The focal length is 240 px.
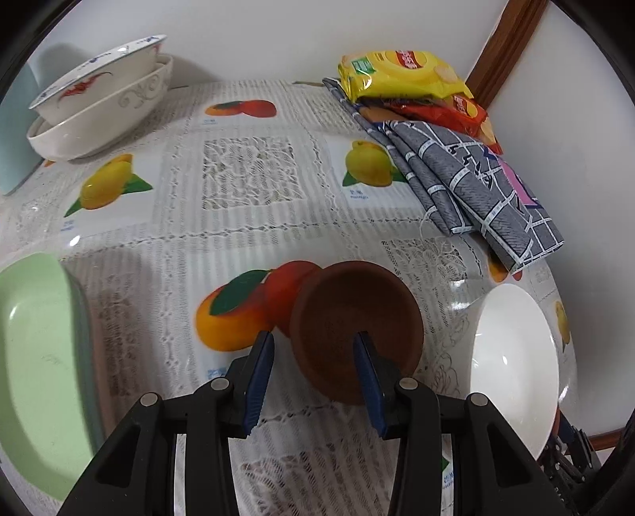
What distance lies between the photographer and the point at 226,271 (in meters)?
0.140

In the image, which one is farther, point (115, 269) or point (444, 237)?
point (444, 237)

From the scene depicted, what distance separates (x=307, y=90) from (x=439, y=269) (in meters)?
0.305

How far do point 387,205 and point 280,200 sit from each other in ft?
0.300

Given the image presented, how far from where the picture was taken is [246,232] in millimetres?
154

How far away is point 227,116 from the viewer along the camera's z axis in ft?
0.691

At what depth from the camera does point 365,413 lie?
0.123 meters

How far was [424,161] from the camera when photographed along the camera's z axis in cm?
19.0

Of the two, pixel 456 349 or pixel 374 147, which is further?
pixel 374 147

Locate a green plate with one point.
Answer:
[36, 357]

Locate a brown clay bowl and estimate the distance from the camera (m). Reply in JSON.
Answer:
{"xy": [357, 318], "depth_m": 0.133}

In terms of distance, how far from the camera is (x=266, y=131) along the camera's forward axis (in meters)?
0.208

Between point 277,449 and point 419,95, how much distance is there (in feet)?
1.282

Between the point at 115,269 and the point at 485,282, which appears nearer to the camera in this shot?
the point at 115,269

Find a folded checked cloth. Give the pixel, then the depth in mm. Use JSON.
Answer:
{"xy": [468, 179], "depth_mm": 164}

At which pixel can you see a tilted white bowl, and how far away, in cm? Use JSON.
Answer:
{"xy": [512, 369], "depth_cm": 15.1}

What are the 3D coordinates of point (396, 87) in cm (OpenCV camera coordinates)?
(10.7, -24.3, 23.0)

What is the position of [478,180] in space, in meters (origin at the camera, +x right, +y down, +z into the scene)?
(0.143, -0.083, 0.164)

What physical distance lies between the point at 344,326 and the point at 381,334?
21 mm

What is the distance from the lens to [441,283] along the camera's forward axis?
0.565ft

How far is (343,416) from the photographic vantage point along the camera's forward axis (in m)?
0.120
